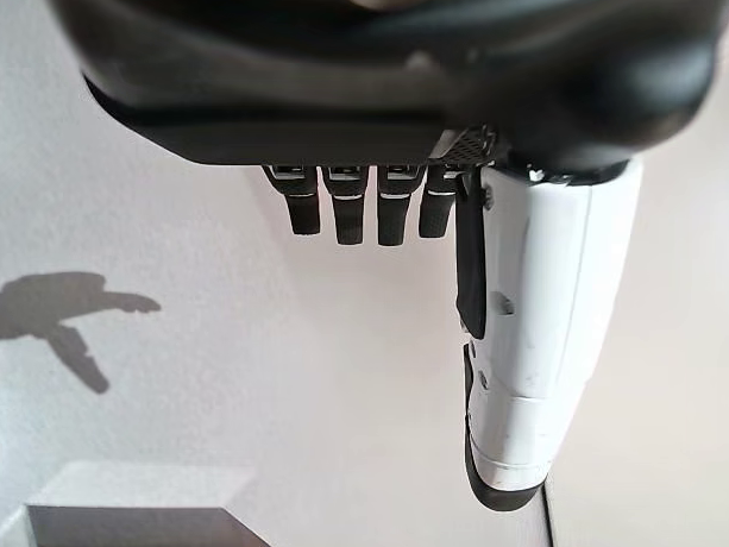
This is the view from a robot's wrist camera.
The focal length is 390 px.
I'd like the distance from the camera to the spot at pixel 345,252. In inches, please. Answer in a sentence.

Seen from the camera, the spot at pixel 345,252 lies at a depth of 41.4 inches.

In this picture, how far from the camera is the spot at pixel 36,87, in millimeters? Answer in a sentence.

From the lens, the spot at pixel 36,87 is about 596 millimeters away.

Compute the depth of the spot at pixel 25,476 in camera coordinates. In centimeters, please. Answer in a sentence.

The spot at pixel 25,476 has a depth from the camera of 49.3 centimeters.

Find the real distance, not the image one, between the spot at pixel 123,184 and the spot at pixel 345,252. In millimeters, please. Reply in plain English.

Straight-line distance, the spot at pixel 123,184 to the spot at pixel 345,252: 536 millimeters.

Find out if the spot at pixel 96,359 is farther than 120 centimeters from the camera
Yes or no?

no

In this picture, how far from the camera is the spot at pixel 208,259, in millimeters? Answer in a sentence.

From the lens, the spot at pixel 208,259 is about 748 millimeters away.

